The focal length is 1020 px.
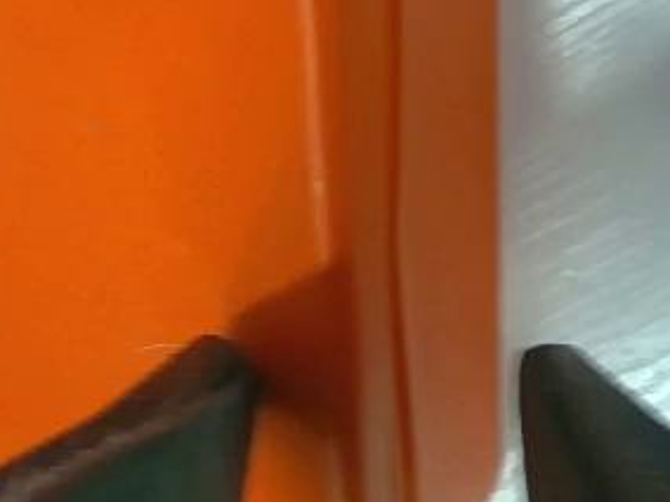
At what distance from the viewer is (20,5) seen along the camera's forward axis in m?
0.151

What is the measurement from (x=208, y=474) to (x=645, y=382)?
10.9 cm

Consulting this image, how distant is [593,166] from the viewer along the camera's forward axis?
0.189m

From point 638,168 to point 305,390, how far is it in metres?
0.081

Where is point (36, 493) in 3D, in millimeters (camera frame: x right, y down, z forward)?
(-25, 21, 89)

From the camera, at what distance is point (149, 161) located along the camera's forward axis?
14.8cm

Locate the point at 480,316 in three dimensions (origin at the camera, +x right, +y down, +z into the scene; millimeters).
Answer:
(27, 12, 188)

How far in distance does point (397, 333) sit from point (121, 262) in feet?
0.140

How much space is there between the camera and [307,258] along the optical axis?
0.458ft

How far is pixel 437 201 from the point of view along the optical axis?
0.533 feet

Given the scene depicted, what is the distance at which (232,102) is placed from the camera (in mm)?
139

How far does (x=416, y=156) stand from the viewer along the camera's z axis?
15.1 centimetres

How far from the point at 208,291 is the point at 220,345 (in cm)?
1.0

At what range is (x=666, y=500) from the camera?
3.35 inches

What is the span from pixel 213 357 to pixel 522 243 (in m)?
0.085

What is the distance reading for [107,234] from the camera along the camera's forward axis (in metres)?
0.155

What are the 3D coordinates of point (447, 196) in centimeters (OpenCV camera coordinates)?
(1.9, -0.9, 16.6)
